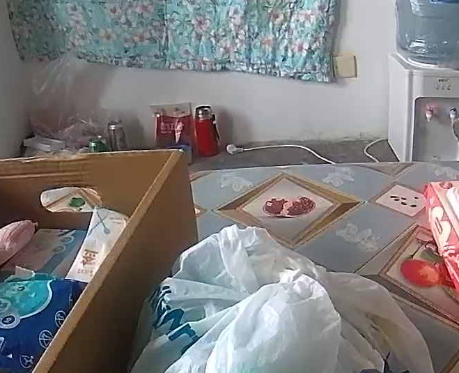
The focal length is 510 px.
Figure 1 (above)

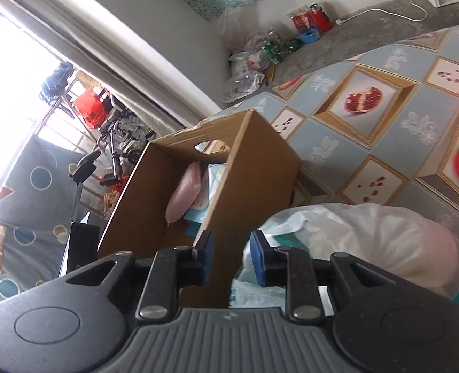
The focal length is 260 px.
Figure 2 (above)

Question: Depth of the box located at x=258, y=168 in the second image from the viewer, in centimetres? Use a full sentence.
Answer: The camera is separated from the box located at x=258, y=168 in the second image by 31.9 cm.

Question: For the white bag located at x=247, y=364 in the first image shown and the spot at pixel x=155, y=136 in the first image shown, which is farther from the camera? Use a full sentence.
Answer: Measured from the camera, the farther of the white bag located at x=247, y=364 in the first image shown and the spot at pixel x=155, y=136 in the first image shown is the spot at pixel x=155, y=136 in the first image shown.

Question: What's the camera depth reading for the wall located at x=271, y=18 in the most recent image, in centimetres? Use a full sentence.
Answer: The wall located at x=271, y=18 in the most recent image has a depth from the camera of 150.4 cm.

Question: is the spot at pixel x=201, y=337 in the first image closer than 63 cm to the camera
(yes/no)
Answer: yes

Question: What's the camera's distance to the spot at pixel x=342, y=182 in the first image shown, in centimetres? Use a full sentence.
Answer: From the lens, the spot at pixel x=342, y=182 in the first image shown is about 69.4 cm away.

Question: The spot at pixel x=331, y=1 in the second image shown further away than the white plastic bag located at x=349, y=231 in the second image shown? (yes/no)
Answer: yes

